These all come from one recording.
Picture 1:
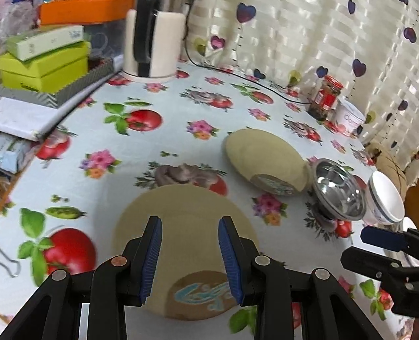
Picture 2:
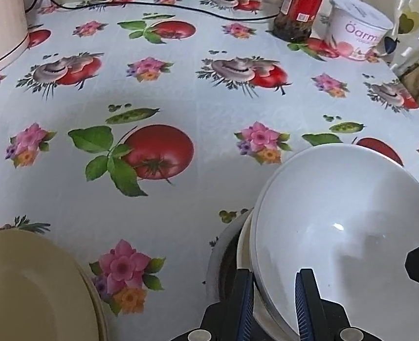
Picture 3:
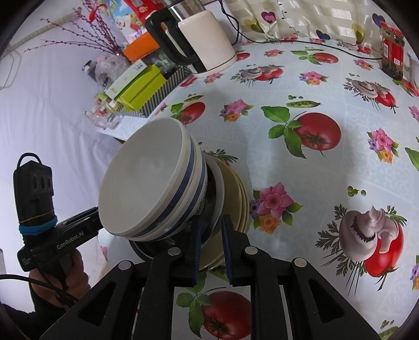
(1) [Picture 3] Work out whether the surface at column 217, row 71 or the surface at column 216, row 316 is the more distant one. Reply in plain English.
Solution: Looks like the surface at column 217, row 71.
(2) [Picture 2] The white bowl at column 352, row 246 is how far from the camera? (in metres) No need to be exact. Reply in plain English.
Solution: It's 0.17 meters away.
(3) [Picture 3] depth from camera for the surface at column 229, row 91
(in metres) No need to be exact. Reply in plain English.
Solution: The camera is 0.29 meters from the surface at column 229, row 91.
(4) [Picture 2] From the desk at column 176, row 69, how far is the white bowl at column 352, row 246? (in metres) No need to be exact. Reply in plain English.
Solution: About 0.29 meters.
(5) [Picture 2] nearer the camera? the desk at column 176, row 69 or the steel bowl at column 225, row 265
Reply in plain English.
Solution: The steel bowl, by the look of it.
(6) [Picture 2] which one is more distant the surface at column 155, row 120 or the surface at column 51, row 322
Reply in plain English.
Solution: It's the surface at column 155, row 120.
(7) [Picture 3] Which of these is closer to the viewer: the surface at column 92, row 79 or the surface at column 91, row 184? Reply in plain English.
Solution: The surface at column 92, row 79 is closer to the camera.
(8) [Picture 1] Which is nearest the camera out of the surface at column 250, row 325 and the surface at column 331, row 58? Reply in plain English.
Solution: The nearer one is the surface at column 250, row 325.
